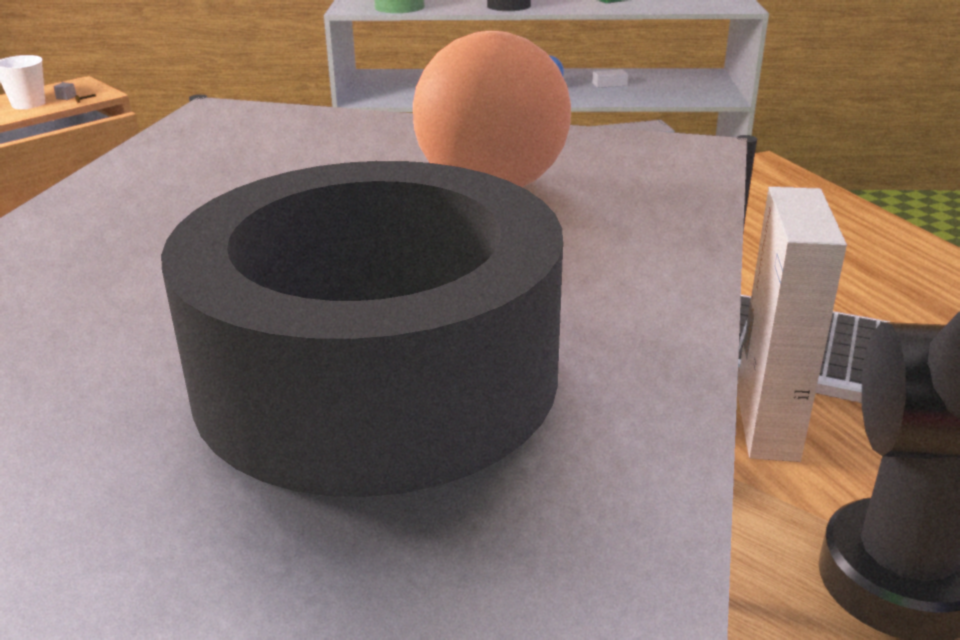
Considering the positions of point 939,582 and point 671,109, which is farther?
point 671,109

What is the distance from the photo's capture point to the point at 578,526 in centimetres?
23.1

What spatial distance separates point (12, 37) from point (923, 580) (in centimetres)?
336.2

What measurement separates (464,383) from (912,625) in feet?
1.542

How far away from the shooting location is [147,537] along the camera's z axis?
0.752ft

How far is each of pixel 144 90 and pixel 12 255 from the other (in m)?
3.140

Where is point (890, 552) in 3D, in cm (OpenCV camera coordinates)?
(25.7, 14.5, 58.7)

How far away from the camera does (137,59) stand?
3189 mm

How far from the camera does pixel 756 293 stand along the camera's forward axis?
75.1 cm

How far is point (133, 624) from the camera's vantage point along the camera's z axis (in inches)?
8.12

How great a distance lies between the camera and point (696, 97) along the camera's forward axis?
1.939m

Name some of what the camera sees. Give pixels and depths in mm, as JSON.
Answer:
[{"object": "ball", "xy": [493, 107], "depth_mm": 362}]

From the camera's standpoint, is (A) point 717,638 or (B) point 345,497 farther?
(B) point 345,497

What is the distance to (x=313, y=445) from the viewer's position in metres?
0.234

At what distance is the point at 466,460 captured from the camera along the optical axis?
0.245m

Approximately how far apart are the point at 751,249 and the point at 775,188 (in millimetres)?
343

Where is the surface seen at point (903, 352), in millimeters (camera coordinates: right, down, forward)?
(234, 18, 520)

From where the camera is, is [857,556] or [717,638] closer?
[717,638]
